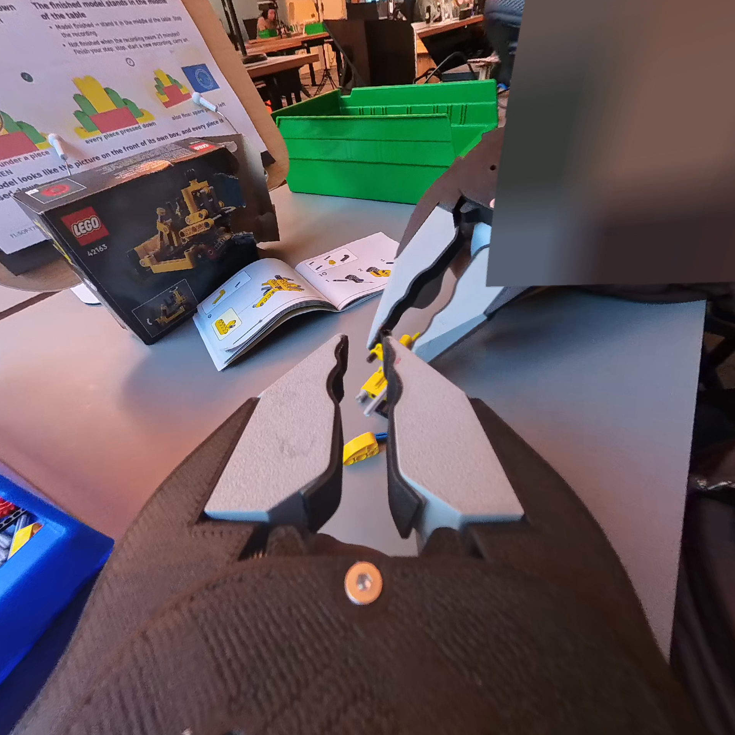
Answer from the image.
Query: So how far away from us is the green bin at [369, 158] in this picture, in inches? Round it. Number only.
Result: 16
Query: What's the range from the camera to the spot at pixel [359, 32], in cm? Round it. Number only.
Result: 106
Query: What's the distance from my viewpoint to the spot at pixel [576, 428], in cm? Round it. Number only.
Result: 19
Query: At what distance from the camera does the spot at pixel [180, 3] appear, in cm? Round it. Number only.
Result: 32
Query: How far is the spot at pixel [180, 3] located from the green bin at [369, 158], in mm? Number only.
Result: 239
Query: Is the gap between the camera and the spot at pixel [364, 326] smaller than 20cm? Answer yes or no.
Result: no
